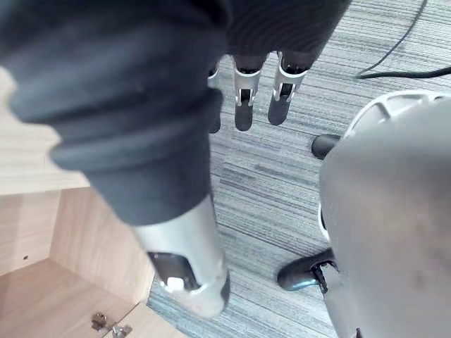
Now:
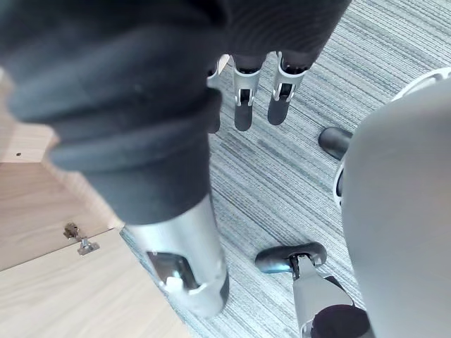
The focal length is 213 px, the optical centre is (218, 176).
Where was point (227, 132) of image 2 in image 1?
[222, 168]
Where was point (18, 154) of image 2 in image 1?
[25, 257]
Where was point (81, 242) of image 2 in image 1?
[112, 330]
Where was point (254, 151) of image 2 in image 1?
[254, 177]
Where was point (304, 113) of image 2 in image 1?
[288, 127]
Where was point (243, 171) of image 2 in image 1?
[250, 200]
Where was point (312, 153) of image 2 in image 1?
[310, 162]
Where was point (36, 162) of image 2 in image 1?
[45, 258]
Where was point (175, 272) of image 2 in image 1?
on the gripper
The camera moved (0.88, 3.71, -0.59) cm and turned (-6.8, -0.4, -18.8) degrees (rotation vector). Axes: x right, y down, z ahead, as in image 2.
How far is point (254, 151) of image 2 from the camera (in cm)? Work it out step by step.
Match in image 1: (254, 177)
Lens distortion: small
Corrected for the turn = (254, 177) rotated by (6.8, 0.4, 18.8) degrees = (257, 164)
Shift in y = 164 - 151 = 13 px
Pixels from centre = 164 - 176 = -12 px
Depth = (focal length · move down - pixels from centre · move ahead) / shift = (213 · 3.71 - (-12) · (-0.59)) / 13 = (790.23 - 7.08) / 13 = 783.15 / 13 = 60.2 cm
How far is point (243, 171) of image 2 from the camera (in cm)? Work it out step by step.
Match in image 1: (250, 200)
Lens distortion: small
Corrected for the turn = (250, 200) rotated by (6.8, 0.4, 18.8) degrees = (246, 184)
Shift in y = 184 - 171 = 13 px
Pixels from centre = 184 - 176 = 8 px
Depth = (focal length · move down - pixels from centre · move ahead) / shift = (213 · 3.71 - 8 · (-0.59)) / 13 = (790.23 - (-4.72)) / 13 = 794.95 / 13 = 61.2 cm
